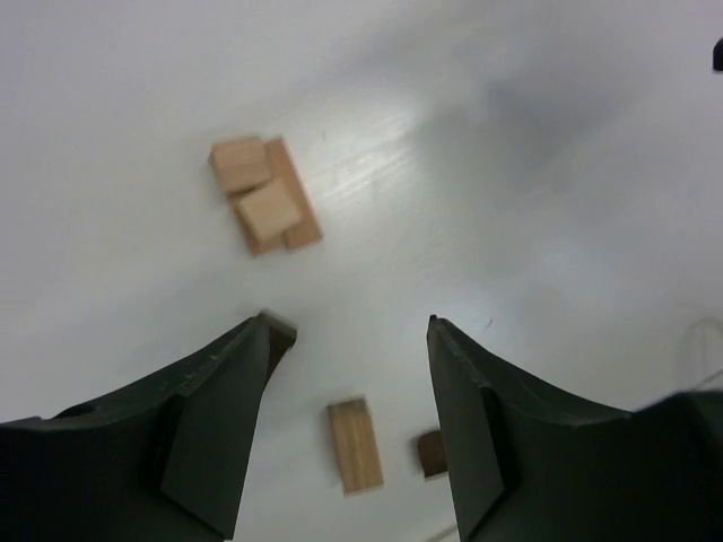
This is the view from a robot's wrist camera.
**Question:** For this image, determine the depth of the arch located at (279,334).
**Answer:** 12.1 in

**Question:** Which is closest to the camera between the surface at (589,398) and the loose tan bar located at (355,445)?
**Answer:** The loose tan bar located at (355,445)

**Question:** The surface at (669,342) and the surface at (351,98): which one is nearer to the camera?
**Answer:** The surface at (351,98)

**Question:** How far is it from the loose tan bar located at (355,445) over to the arch located at (279,334)?
**Answer:** 3.7 in

**Question:** how far is it the surface at (536,85) to the surface at (667,346)
**Answer:** 9.6 in

**Question:** What's the range from the camera to the surface at (536,85)?
**Answer:** 13.0 in

